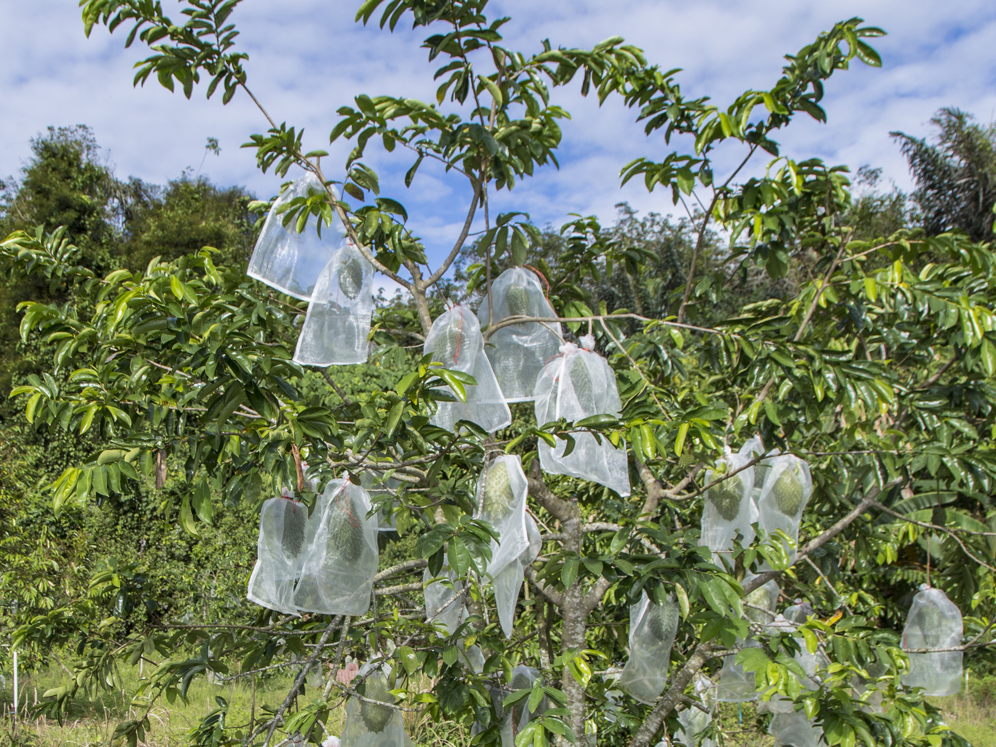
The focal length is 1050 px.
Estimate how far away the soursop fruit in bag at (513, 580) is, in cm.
262.7
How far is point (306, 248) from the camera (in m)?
2.789
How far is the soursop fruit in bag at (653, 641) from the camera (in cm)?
311.7
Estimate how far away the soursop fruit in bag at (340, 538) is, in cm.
262.3
